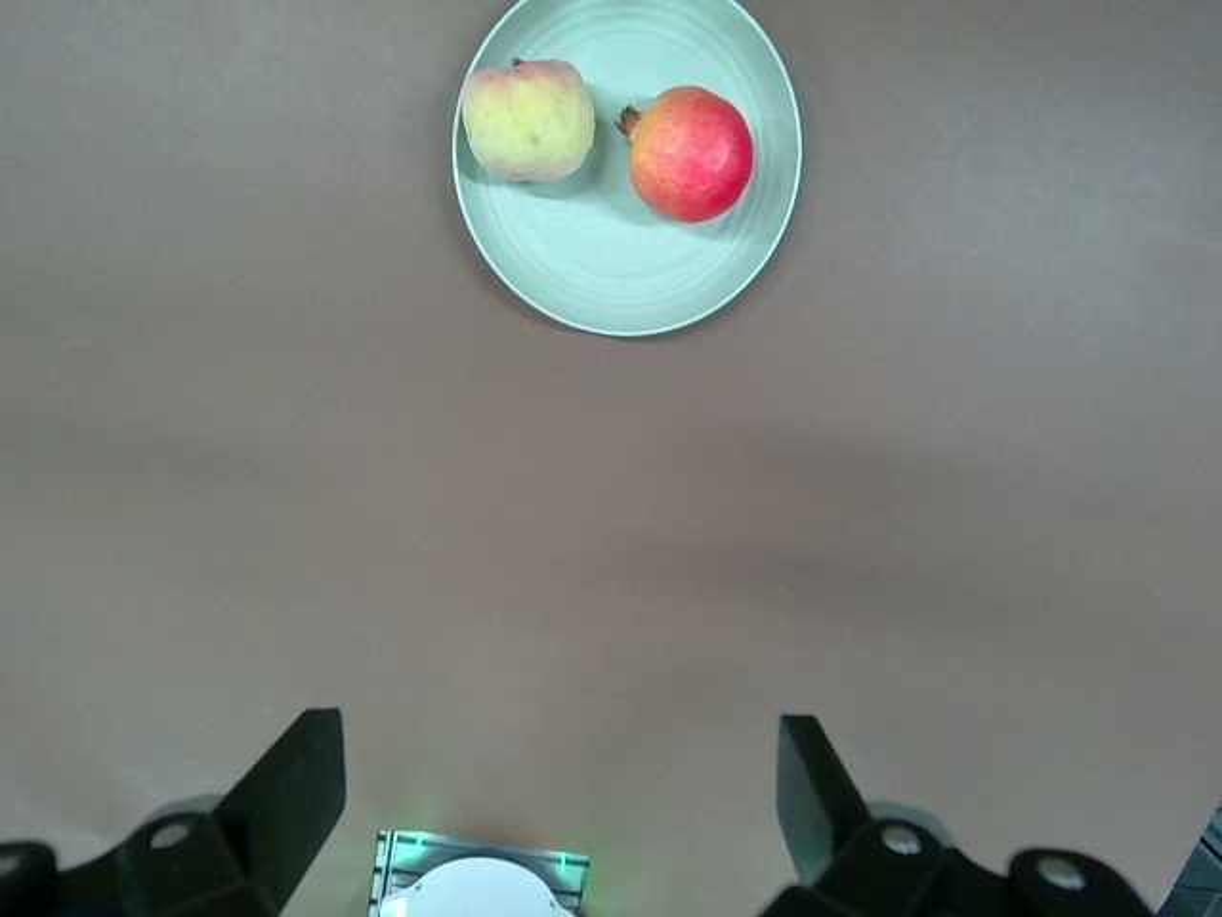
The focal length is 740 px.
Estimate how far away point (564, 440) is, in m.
0.556
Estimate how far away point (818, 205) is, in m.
0.511
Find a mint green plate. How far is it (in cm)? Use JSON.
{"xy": [575, 243], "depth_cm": 50.9}
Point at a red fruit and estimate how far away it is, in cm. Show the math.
Location: (694, 151)
Edges: (667, 89), (710, 216)
Size in pixels = √((710 - 667)² + (216 - 89)²) = 134 px
Actual size ≈ 7.7 cm
Distance = focal length × actual size / size in pixels = 740 × 7.7 / 134 = 42.5 cm
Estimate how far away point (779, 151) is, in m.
0.487
